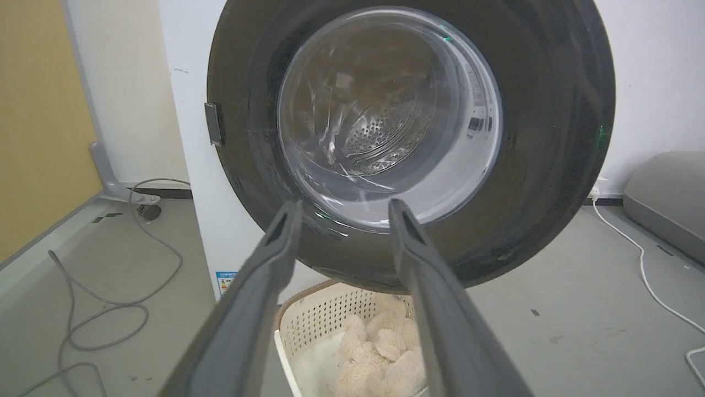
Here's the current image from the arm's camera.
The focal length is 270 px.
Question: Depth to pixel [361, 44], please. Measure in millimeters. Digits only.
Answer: 419

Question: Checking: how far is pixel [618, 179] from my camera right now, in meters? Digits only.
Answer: 1.247

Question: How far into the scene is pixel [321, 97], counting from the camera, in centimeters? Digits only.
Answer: 47.0

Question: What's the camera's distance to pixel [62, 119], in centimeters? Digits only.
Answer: 77.8

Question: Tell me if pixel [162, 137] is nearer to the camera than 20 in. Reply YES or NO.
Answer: NO

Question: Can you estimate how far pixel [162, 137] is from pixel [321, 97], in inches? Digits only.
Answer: 32.4

